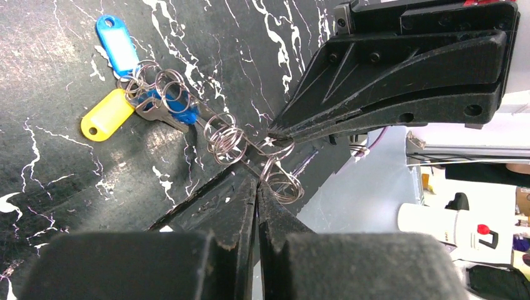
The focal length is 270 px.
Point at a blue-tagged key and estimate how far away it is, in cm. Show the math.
Pixel: (111, 29)
Edge pixels: (105, 49), (130, 38)
Apparent span = √((130 − 105)² + (49 − 38)²) = 27 px
Real span ≈ 2.2 cm
Distance from the camera = focal length × real span / apparent span = 270 × 2.2 / 27 = 22.0 cm
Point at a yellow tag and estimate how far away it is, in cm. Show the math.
Pixel: (113, 110)
Edge pixels: (86, 137), (125, 98)
Apparent span = √((125 − 86)² + (137 − 98)²) = 55 px
Real span ≈ 4.0 cm
Distance from the camera = focal length × real span / apparent span = 270 × 4.0 / 55 = 19.6 cm
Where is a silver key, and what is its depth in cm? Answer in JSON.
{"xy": [157, 112], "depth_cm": 22.8}
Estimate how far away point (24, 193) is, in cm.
17.7
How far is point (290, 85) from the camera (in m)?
0.368
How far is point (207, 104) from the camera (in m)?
0.276
